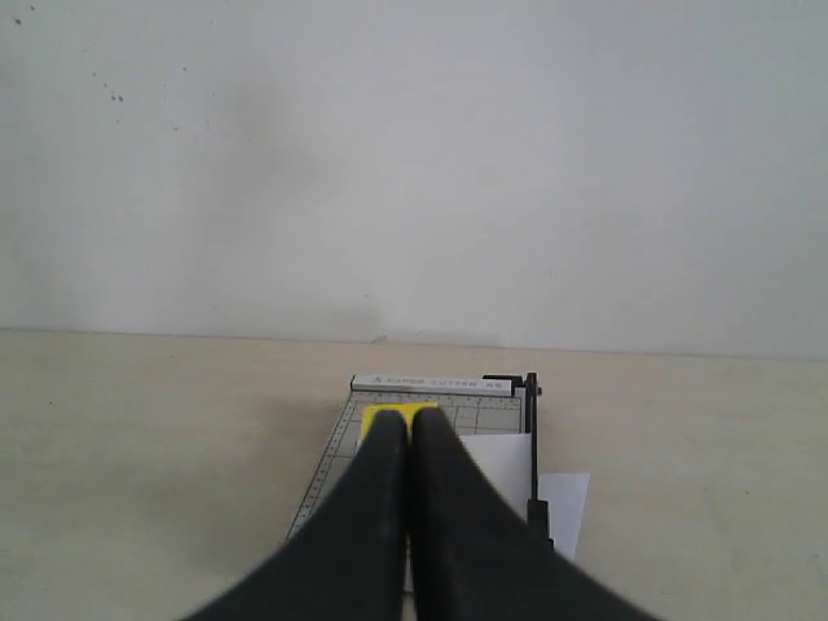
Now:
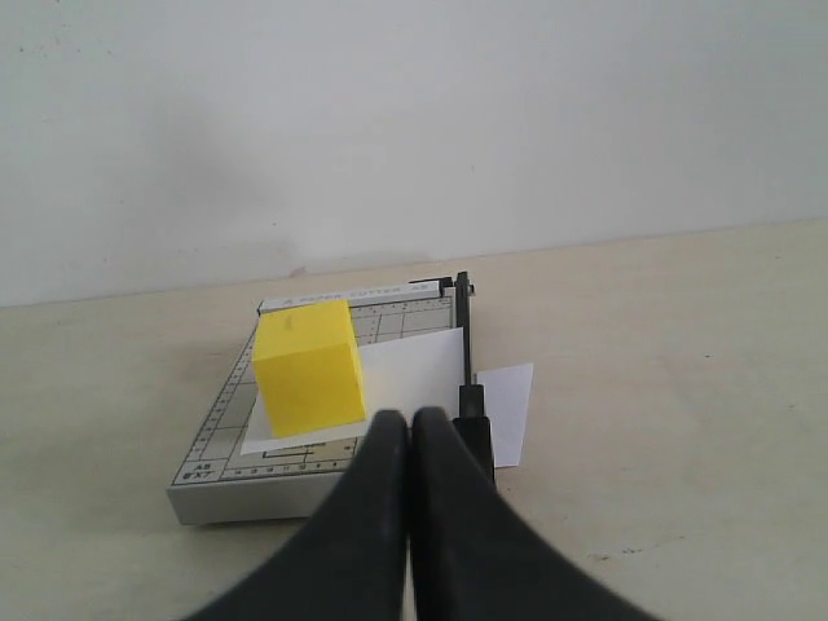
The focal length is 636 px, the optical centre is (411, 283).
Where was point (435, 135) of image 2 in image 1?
[521, 242]
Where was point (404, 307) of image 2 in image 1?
[478, 401]
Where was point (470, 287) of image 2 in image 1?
[538, 390]
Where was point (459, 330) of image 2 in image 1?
[528, 436]
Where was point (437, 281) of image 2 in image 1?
[510, 380]
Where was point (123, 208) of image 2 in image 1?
[239, 267]
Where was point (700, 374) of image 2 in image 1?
[739, 510]
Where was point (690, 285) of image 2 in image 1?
[740, 415]
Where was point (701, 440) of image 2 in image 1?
[733, 577]
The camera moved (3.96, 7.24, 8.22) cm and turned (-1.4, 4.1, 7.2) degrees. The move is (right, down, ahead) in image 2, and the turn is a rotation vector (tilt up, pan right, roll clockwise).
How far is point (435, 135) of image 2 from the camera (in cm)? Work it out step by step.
In image 1: (521, 242)
Lens distortion: small
With the camera's turn undone = (521, 242) rotated by (1.4, -4.1, -7.2) degrees = (468, 216)
Shift in y = 216 − 135 = 81 px
Pixels from centre = 216 − 283 = -67 px
Depth = (focal length × move down − pixels from centre × move ahead) ÷ shift = (636 × 7.24 − (-67) × 8.22) ÷ 81 = (4604.64 − (-550.74)) ÷ 81 = 5155.38 ÷ 81 = 63.6 cm
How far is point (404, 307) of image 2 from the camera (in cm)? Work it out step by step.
In image 1: (478, 401)
Lens distortion: small
With the camera's turn undone = (478, 401) rotated by (1.4, -4.1, -7.2) degrees = (445, 378)
Shift in y = 378 − 307 = 71 px
Pixels from centre = 378 − 283 = 95 px
Depth = (focal length × move down − pixels from centre × move ahead) ÷ shift = (636 × 7.24 − 95 × 8.22) ÷ 71 = (4604.64 − 780.9) ÷ 71 = 3823.74 ÷ 71 = 53.9 cm
